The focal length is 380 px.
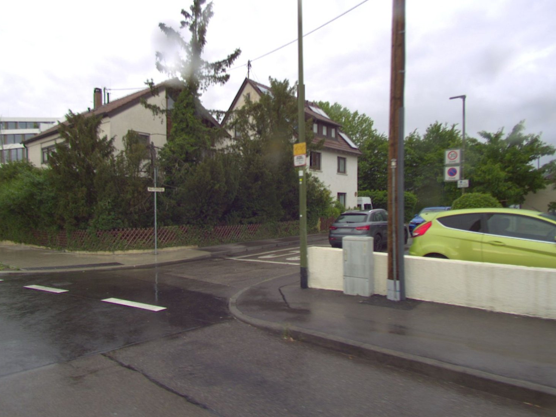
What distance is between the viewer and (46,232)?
15937mm

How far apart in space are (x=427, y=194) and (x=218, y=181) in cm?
3307

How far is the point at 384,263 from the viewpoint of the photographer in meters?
6.28

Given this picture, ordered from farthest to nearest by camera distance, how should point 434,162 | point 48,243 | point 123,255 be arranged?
point 434,162, point 48,243, point 123,255

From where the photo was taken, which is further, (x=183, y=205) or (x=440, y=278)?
(x=183, y=205)

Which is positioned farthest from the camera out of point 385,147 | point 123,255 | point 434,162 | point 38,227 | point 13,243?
point 385,147

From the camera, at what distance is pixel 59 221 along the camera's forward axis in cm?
1466

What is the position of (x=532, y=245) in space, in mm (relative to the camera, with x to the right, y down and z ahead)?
(4042, 573, 6434)

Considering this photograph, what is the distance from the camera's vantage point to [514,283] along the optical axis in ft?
17.1

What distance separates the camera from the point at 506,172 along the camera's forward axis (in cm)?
1614

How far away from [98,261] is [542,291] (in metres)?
13.1

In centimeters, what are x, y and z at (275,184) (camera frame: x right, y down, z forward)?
(-16, -118, 1883)

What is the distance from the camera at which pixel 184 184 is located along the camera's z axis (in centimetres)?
1559

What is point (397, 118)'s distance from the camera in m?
5.96

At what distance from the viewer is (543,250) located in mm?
6338

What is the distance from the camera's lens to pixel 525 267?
5288 mm

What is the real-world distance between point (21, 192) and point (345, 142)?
82.1 ft

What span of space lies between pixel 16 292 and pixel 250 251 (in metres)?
11.7

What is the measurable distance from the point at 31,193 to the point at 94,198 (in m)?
2.53

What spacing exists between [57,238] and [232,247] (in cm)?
739

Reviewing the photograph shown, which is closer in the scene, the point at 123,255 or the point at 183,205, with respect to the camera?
the point at 123,255

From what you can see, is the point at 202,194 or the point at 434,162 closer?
the point at 202,194

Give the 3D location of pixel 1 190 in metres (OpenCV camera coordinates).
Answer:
(-14.17, -0.88, 18.11)
